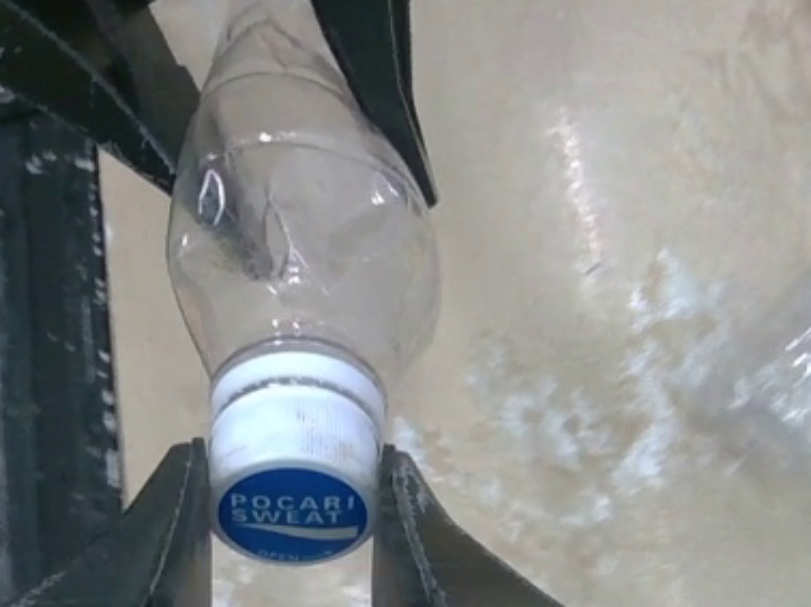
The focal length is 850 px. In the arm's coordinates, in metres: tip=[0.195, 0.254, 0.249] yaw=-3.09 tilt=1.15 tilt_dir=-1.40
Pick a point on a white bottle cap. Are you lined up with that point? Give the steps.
White bottle cap: at (299, 417)
Where the gripper would land if lowered vertically: (296, 468)
Error right in the image ≈ 0.005 m
Error up in the image ≈ 0.005 m
Image right, in the arm's axes = (cos(yaw), sin(yaw)) = (cos(-3.09), sin(-3.09)) = (-0.999, -0.052)
Image up, in the arm's axes = (-sin(yaw), cos(yaw)) = (0.052, -0.999)
Move = error right · image right + error up · image up = 0.005 · (-0.999, -0.052) + 0.005 · (0.052, -0.999) = (-0.005, -0.005) m
New position = tip + move = (0.195, 0.254) + (-0.005, -0.005) = (0.190, 0.249) m
Length of the move = √((-0.005)² + (-0.005)²) = 0.007 m
Lined up (within 0.02 m)? 0.007 < 0.02, so yes
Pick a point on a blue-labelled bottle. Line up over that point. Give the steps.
Blue-labelled bottle: at (303, 267)
Where the gripper would land if lowered vertically: (296, 468)
Error right in the image ≈ 0.003 m
Error up in the image ≈ 0.035 m
Image right, in the arm's axes = (cos(yaw), sin(yaw)) = (cos(-3.09), sin(-3.09)) = (-0.999, -0.052)
Image up, in the arm's axes = (-sin(yaw), cos(yaw)) = (0.052, -0.999)
Move = error right · image right + error up · image up = 0.003 · (-0.999, -0.052) + 0.035 · (0.052, -0.999) = (-0.001, -0.035) m
New position = tip + move = (0.195, 0.254) + (-0.001, -0.035) = (0.194, 0.219) m
Length of the move = √((-0.001)² + (-0.035)²) = 0.035 m
Already lined up (within 0.02 m)? 0.035 ≥ 0.02, so no
